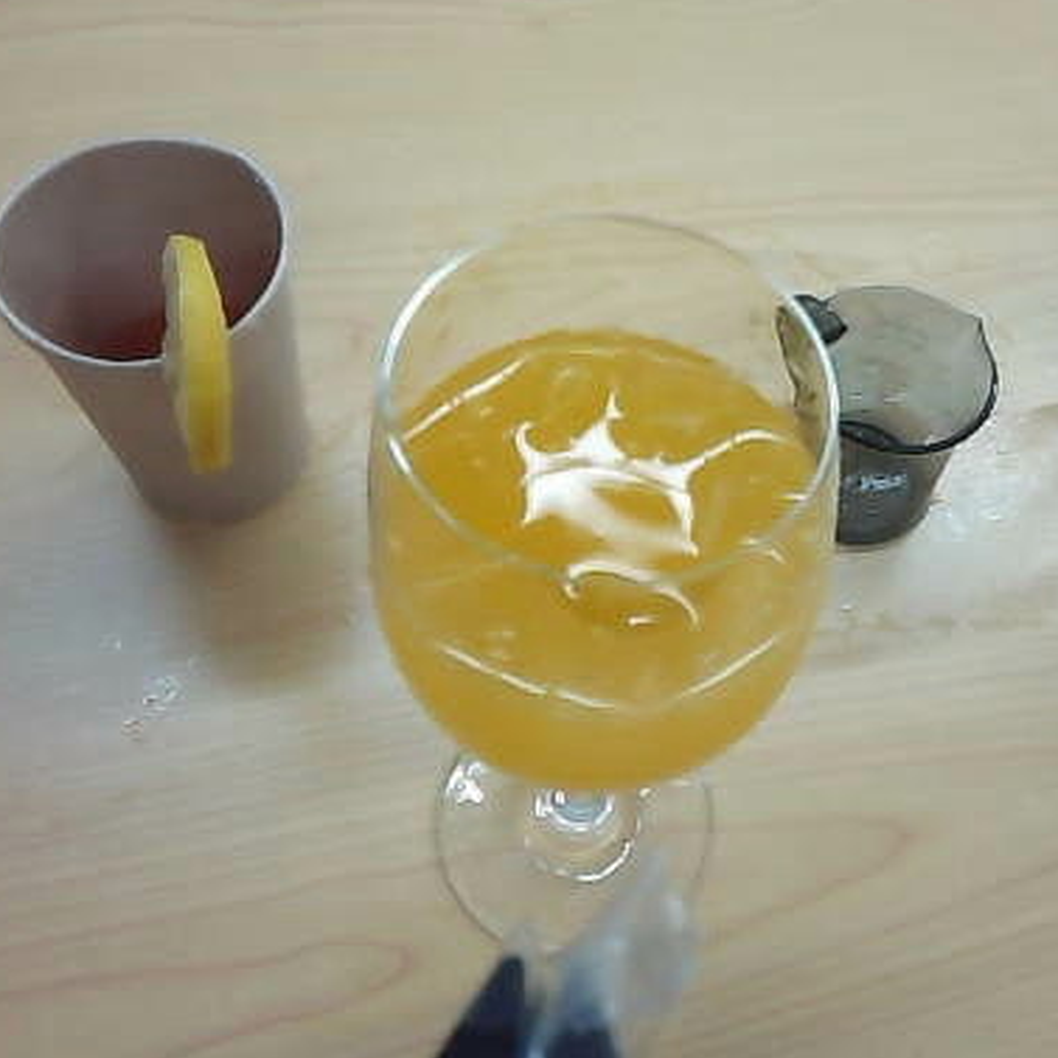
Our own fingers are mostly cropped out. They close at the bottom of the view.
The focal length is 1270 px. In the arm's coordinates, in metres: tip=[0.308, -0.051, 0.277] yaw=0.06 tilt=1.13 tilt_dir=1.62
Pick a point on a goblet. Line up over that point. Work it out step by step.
Goblet: pixel (607, 537)
Where the gripper would land: below the image
Error right in the image ~ 0.002 m
Error up in the image ~ 0.083 m
Image right, in the arm's axes = (cos(yaw), sin(yaw)) = (cos(0.06), sin(0.06)) = (0.998, 0.060)
Image up, in the arm's axes = (-sin(yaw), cos(yaw)) = (-0.060, 0.998)
Move = error right * image right + error up * image up = 0.002 * (0.998, 0.060) + 0.083 * (-0.060, 0.998) = (-0.003, 0.083) m
Goal = tip + move = (0.308, -0.051) + (-0.003, 0.083) = (0.305, 0.032) m
Distance to move = sqrt((-0.003)**2 + 0.083**2) = 0.083 m
Lined up before the move (within 0.02 m)? 0.083 >= 0.02, so no
